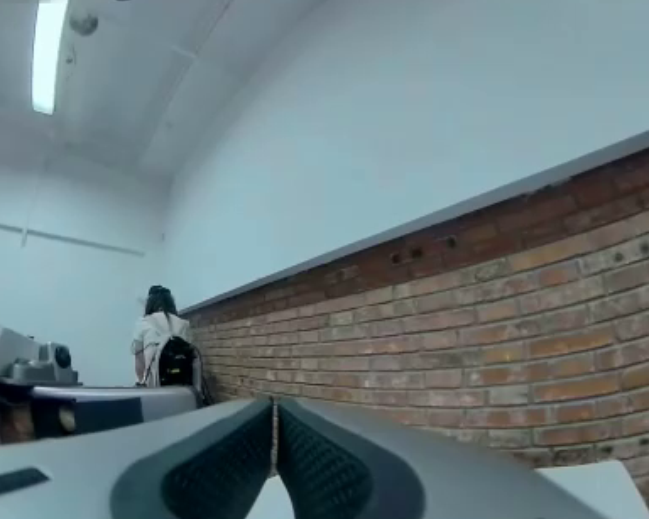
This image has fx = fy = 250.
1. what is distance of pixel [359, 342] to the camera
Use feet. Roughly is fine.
3 ft
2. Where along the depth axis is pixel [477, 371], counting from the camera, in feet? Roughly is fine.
2 ft
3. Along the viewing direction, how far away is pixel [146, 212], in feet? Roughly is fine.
8 ft
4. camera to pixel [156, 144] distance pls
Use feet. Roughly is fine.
7 ft
